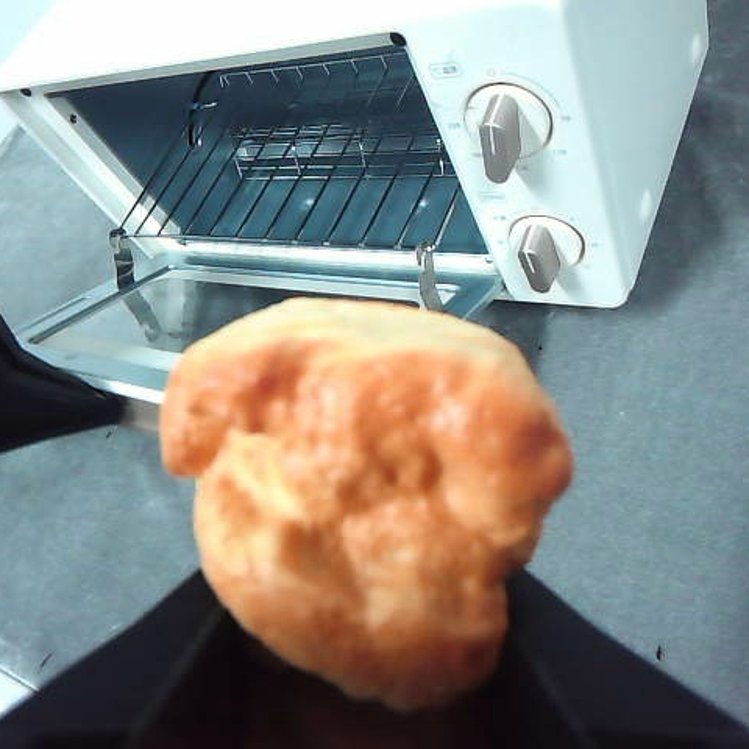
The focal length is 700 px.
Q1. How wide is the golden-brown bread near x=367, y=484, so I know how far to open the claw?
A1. 46mm.

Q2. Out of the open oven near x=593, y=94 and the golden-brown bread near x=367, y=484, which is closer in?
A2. The golden-brown bread.

